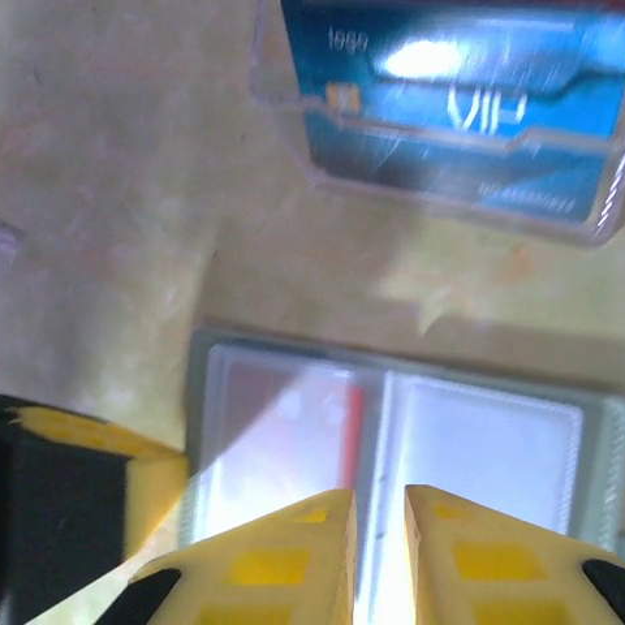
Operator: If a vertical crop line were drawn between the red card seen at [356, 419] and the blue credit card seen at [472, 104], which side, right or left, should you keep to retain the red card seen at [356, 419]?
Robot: Left
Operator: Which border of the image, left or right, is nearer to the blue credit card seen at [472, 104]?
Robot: Right
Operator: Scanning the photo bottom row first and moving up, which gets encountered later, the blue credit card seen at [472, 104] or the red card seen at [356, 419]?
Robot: The blue credit card
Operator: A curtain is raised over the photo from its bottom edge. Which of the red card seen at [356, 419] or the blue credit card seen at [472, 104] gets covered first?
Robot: The red card
